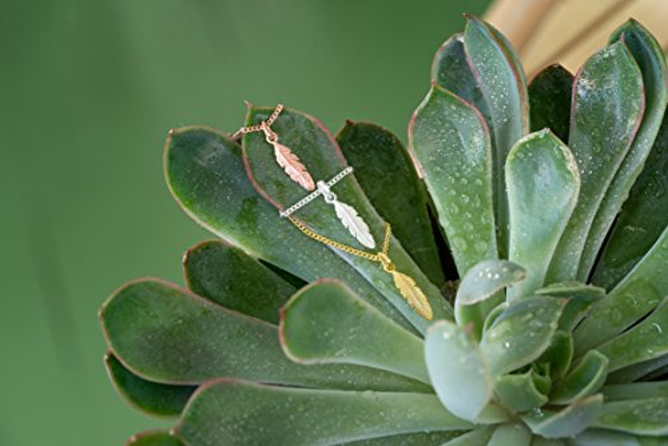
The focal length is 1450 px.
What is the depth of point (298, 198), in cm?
31.4
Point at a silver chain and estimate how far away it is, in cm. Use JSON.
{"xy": [315, 192], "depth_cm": 31.3}
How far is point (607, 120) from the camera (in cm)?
31.1
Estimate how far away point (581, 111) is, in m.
0.314
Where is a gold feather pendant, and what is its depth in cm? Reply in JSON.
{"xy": [408, 289], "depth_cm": 30.9}
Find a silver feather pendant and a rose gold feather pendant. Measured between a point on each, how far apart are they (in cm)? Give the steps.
Silver feather pendant: pixel (349, 216), depth ≈ 31.3 cm
Rose gold feather pendant: pixel (289, 160), depth ≈ 31.3 cm
Difference across the image ≈ 1.8 cm
Depth difference = 31.3 - 31.3 = 0.0 cm
Distance = sqrt(difference across the image^2 + depth difference^2) = sqrt(1.8^2 + 0.0^2) = 1.8 cm
